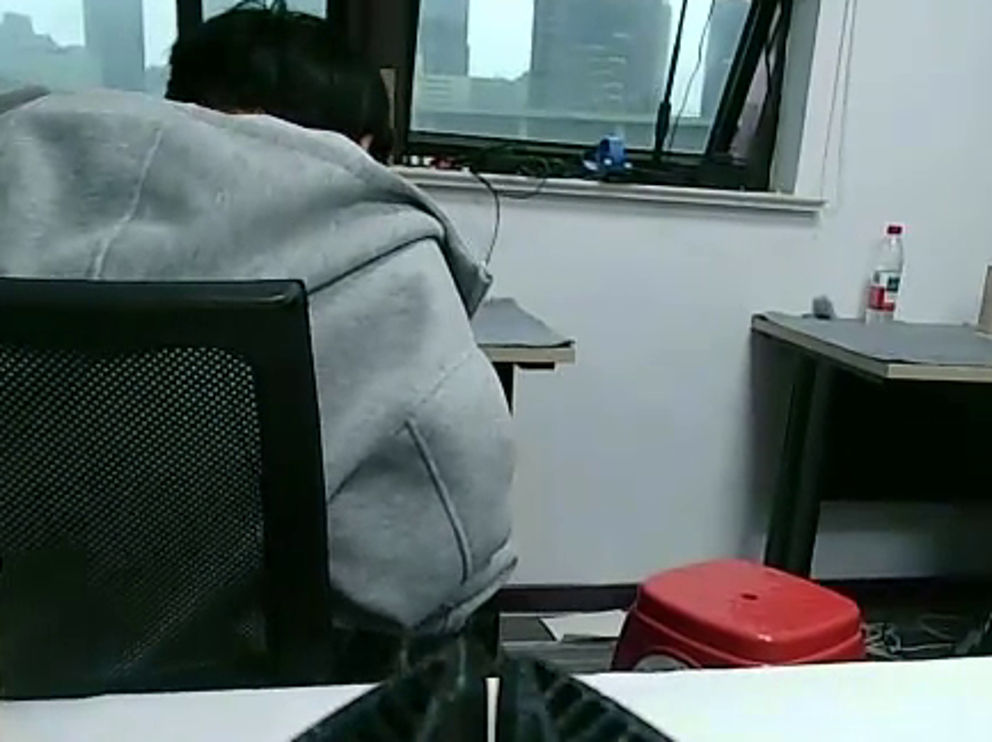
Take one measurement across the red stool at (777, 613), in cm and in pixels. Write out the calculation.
Physical span ≈ 23.4 cm
Edges: (629, 617), (858, 611)
Apparent span = √((858 - 629)² + (617 - 611)²) = 229 px
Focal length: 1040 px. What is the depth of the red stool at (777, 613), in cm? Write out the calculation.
Depth = focal length · physical span / apparent span = 1040 · 23.4 / 229 = 106.3 cm
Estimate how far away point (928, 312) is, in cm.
160.9
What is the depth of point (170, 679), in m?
0.57
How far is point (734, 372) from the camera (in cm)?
157.0
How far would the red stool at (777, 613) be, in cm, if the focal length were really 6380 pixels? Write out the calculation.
Depth = focal length · physical span / apparent span = 6380 · 23.4 / 229 = 651.9 cm
